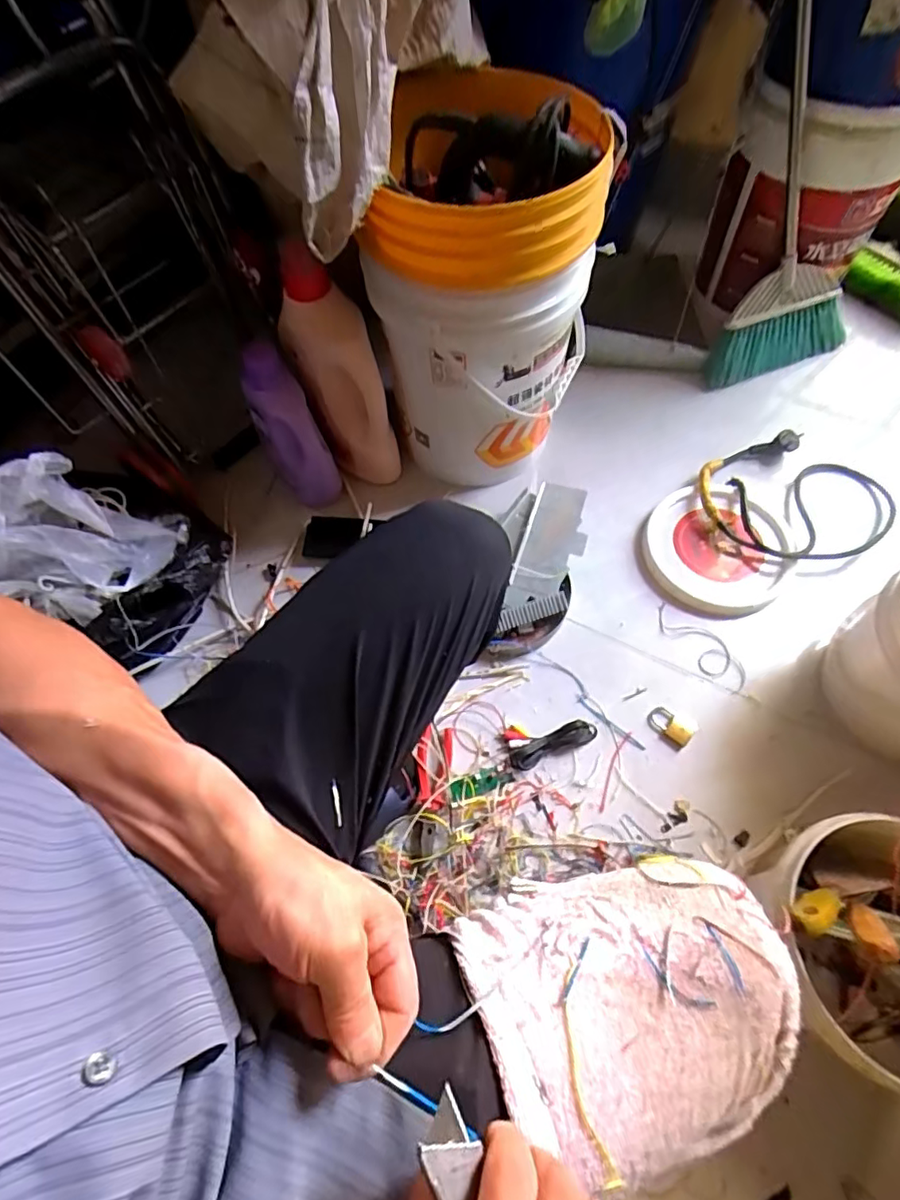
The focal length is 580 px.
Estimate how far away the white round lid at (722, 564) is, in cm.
90.1
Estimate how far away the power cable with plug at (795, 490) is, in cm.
93.3
